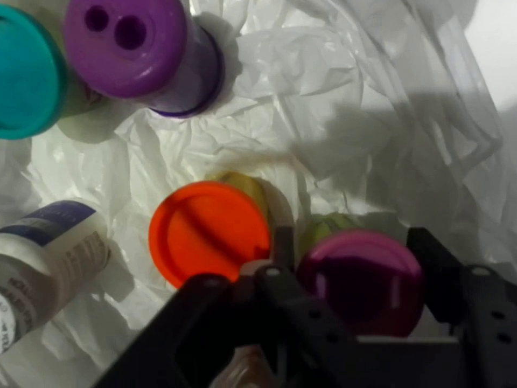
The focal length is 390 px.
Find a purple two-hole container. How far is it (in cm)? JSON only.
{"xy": [127, 43], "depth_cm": 13.7}
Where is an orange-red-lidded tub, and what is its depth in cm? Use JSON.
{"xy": [208, 232], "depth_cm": 16.5}
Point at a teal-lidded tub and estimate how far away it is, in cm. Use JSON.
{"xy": [9, 76], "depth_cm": 15.6}
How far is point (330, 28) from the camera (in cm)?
17.8
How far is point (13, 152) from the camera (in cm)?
20.7
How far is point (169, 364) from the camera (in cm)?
8.6
